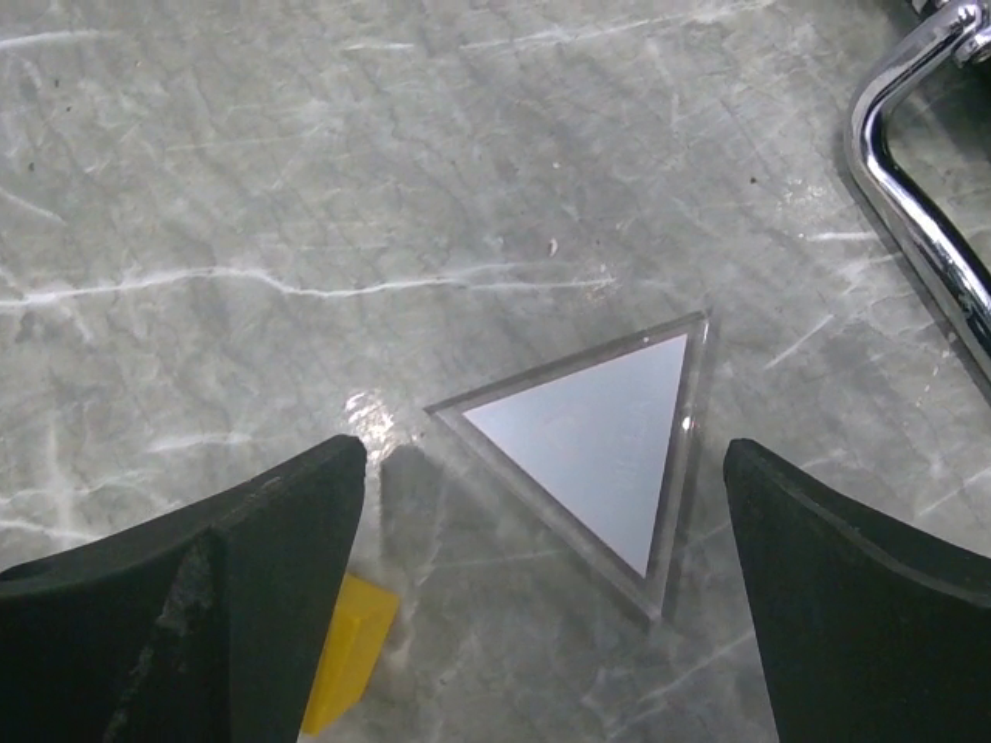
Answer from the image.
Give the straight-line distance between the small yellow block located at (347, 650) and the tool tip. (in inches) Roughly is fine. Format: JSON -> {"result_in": 2}
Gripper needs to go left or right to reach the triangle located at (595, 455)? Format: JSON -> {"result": "right"}
